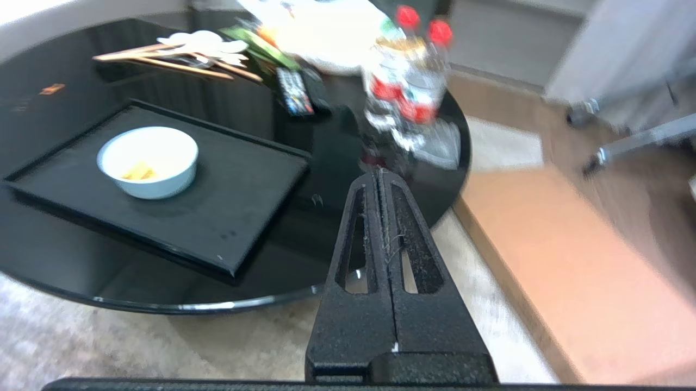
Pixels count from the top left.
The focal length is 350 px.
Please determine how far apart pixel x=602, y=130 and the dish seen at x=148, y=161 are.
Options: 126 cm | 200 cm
200 cm
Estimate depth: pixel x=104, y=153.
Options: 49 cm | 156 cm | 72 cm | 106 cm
49 cm
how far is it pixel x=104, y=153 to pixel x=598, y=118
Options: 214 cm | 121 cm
214 cm
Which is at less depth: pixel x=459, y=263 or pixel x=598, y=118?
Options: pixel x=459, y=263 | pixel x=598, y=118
pixel x=459, y=263
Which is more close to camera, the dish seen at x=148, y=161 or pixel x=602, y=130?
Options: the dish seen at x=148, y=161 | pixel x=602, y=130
the dish seen at x=148, y=161
